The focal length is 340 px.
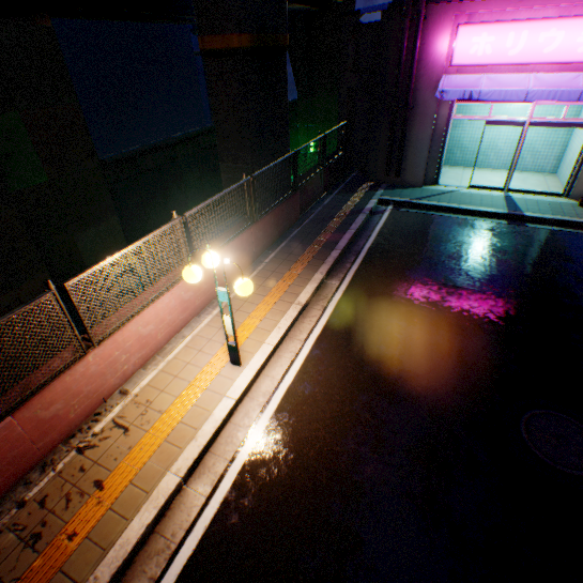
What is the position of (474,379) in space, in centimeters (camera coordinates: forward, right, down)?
(611, 323, 155)

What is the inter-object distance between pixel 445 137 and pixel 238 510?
530 inches

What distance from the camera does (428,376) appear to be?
6203 mm

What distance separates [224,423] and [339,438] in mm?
1818

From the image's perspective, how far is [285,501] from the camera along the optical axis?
4.57 m

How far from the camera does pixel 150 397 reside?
5746mm

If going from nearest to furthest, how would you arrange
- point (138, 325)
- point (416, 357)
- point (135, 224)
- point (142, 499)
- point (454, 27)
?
point (142, 499) < point (138, 325) < point (416, 357) < point (454, 27) < point (135, 224)

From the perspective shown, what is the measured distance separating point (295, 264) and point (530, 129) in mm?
12127

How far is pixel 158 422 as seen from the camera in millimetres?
5342

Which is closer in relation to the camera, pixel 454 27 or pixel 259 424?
pixel 259 424

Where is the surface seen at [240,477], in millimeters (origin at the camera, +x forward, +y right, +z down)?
(4832, -727, 2618)

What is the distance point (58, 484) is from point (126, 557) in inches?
59.3

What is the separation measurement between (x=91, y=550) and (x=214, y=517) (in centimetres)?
142

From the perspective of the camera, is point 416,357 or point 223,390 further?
point 416,357

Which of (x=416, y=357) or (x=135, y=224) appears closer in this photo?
(x=416, y=357)

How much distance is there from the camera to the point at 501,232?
10669 mm

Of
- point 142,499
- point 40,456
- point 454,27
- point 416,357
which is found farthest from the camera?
point 454,27

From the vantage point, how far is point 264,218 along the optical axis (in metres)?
9.26

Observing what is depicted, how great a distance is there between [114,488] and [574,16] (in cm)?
1535

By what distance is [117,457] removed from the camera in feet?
16.1

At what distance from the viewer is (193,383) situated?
595cm

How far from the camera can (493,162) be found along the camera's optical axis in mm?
15008

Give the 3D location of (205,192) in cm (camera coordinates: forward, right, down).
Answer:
(2715, -685, -795)
